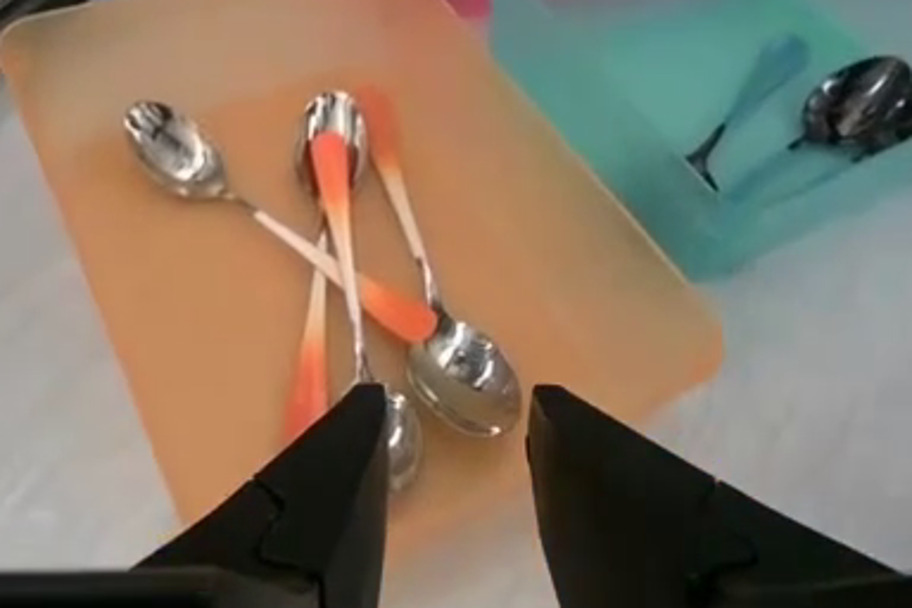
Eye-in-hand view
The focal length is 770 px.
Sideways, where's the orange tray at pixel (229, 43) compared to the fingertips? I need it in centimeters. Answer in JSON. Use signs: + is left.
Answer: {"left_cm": 8.5}
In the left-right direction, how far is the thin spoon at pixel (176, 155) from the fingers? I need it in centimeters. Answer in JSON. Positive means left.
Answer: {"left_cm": 10.3}
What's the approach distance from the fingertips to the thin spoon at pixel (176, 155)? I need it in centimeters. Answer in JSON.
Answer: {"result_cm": 23.9}
